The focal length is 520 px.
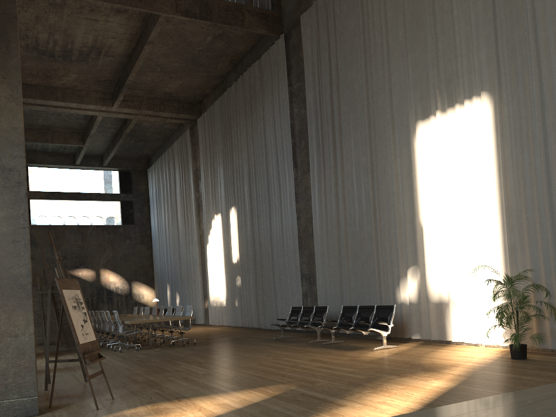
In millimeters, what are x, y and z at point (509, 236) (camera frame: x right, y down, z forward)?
(3801, 471, 8676)

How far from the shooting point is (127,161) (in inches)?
1188

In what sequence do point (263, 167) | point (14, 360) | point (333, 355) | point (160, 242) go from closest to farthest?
point (14, 360), point (333, 355), point (263, 167), point (160, 242)

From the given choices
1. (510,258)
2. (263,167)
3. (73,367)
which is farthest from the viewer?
(263,167)

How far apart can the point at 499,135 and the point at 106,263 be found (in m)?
24.3

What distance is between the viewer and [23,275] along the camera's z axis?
5765 mm

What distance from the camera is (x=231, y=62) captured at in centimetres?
1919

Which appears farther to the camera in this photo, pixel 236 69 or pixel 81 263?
pixel 81 263

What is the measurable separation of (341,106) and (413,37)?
106 inches

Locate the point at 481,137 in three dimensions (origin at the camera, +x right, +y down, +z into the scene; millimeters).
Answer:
(3546, -1210, 9457)

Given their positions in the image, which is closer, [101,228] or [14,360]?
[14,360]

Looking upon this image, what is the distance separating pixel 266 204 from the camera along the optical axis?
16.8 m

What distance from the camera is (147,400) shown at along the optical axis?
610cm

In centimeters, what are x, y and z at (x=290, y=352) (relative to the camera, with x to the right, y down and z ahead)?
(25, 286, 1012)

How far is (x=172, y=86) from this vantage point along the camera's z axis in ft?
68.4

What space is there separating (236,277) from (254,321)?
6.82 feet

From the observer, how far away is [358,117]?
1261 cm

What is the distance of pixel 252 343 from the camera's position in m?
12.6

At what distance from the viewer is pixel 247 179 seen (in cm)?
1811

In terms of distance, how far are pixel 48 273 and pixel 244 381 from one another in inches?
132

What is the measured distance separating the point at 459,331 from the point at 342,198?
4.61 m

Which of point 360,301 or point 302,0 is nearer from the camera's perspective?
point 360,301

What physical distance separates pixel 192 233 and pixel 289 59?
395 inches
